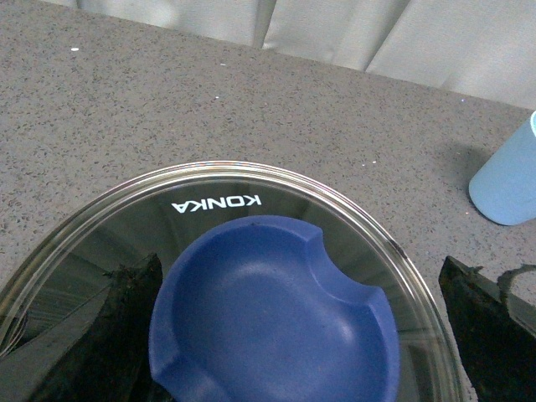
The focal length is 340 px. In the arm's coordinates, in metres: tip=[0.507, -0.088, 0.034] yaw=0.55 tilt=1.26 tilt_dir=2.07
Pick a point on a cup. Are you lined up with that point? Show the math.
Cup: pixel (503, 186)
Going straight down, the gripper lands at: (301, 266)
Gap right in the image ≈ 0.203 m
Gap up in the image ≈ 0.146 m
Image right, in the arm's axes = (cos(yaw), sin(yaw)) = (cos(0.55), sin(0.55)) = (0.853, 0.523)
Image up, in the arm's axes = (-sin(yaw), cos(yaw)) = (-0.523, 0.853)
Move = gap right · image right + gap up · image up = 0.203 · (0.853, 0.523) + 0.146 · (-0.523, 0.853) = (0.097, 0.231) m
Target = tip + move = (0.507, -0.088) + (0.097, 0.231) = (0.604, 0.143) m
Distance to move = √(0.097² + 0.231²) = 0.251 m
Lined up (within 0.02 m)? 0.251 ≥ 0.02, so no
